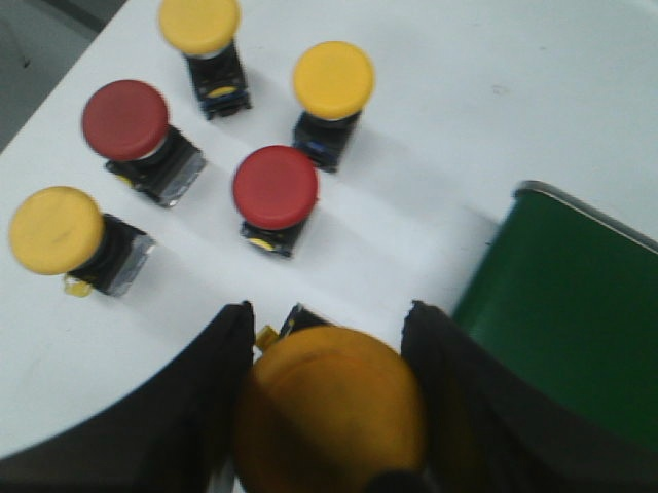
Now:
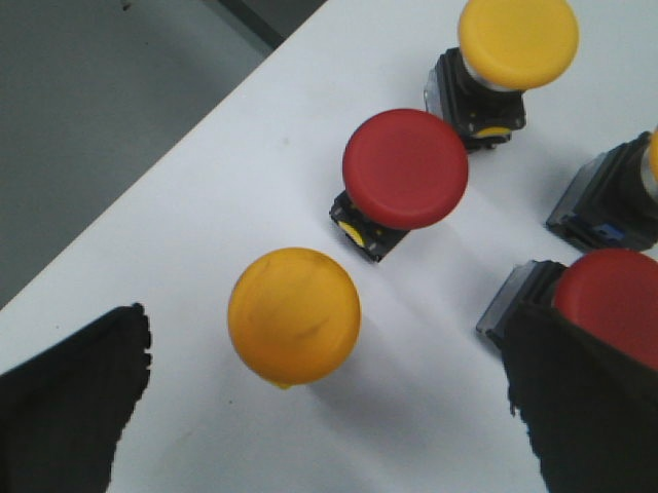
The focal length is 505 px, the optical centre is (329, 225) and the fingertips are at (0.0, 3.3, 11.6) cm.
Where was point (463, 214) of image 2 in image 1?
[227, 155]
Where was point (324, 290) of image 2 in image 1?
[70, 208]
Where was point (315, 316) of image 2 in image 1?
[66, 225]
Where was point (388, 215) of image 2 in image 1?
[117, 152]
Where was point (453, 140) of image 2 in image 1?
[153, 92]
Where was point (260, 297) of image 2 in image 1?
[27, 221]
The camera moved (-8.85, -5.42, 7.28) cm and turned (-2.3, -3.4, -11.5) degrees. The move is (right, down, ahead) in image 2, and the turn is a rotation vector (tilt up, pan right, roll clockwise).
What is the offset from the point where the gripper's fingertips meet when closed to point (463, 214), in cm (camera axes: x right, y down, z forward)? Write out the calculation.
In image 1: (227, 155)
Lens distortion: small
Corrected for the turn = (227, 155) rotated by (2.3, 3.4, 11.5) degrees = (275, 119)
Disparity in x = 275 - 463 = -188 px
Pixels from centre = 275 - 329 = -54 px
Depth = (focal length × move right - pixels from centre × move ahead) / disparity = (505 × (-8.85) - (-54) × 7.28) / (-188) = (-4469.25 - (-393.12)) / (-188) = -4076.13 / (-188) = 21.7 cm
Right of the camera = (x - centre x) × depth / focal length = (463 - 329) × 21.7 / 505 = 5.8 cm
Down from the camera = (y - centre y) × depth / focal length = (214 - 225) × 21.7 / 505 = -0.5 cm
Offset = (right, down, depth) - fingertips = (5.8, -0.5, 21.7) - (0.0, 3.3, 11.6) = (5.8, -3.8, 10.1) cm
Between the fingers? no
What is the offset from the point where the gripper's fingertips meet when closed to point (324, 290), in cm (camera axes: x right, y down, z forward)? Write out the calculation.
In image 1: (70, 208)
Lens distortion: small
Corrected for the turn = (70, 208) rotated by (2.3, 3.4, 11.5) degrees = (116, 141)
Disparity in x = 116 - 324 = -208 px
Pixels from centre = 116 - 329 = -213 px
Depth = (focal length × move right - pixels from centre × move ahead) / disparity = (505 × (-8.85) - (-213) × 7.28) / (-208) = (-4469.25 - (-1550.64)) / (-208) = -2918.61 / (-208) = 14.0 cm
Right of the camera = (x - centre x) × depth / focal length = (324 - 329) × 14.0 / 505 = -0.1 cm
Down from the camera = (y - centre y) × depth / focal length = (290 - 225) × 14.0 / 505 = 1.8 cm
Offset = (right, down, depth) - fingertips = (-0.1, 1.8, 14.0) - (0.0, 3.3, 11.6) = (-0.1, -1.5, 2.4) cm
Between the fingers? no
